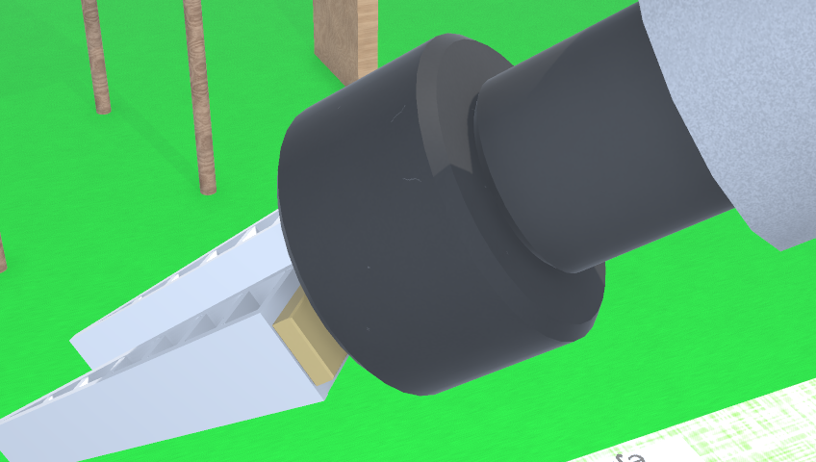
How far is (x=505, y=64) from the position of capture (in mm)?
313

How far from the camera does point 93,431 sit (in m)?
0.333

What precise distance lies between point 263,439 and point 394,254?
1.325 m

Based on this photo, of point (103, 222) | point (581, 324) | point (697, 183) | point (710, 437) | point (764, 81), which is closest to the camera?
point (764, 81)

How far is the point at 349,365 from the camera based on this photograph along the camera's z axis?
1684 mm

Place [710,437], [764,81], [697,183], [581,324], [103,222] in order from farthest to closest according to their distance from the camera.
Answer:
[103,222] > [710,437] > [581,324] > [697,183] > [764,81]

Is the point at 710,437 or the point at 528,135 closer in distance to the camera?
the point at 528,135

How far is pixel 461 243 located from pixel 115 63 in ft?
7.715

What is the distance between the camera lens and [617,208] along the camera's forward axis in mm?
264

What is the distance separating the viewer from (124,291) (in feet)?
5.985

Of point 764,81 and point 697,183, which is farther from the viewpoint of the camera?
point 697,183

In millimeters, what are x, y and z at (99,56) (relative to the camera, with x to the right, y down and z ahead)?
(-575, -326, 2245)

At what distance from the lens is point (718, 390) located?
5.417 ft

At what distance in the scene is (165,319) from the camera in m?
0.381

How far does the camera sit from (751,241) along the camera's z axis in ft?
6.458

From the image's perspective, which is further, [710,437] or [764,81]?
[710,437]

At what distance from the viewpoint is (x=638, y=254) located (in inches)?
75.98

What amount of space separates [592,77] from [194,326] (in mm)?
120

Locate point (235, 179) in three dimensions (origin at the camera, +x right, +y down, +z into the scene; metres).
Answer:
(-0.303, -0.090, 2.110)

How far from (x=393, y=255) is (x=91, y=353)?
16.7 centimetres

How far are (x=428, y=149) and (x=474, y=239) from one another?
0.072 feet

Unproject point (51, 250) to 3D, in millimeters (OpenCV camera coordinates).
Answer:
(-567, 31, 1913)
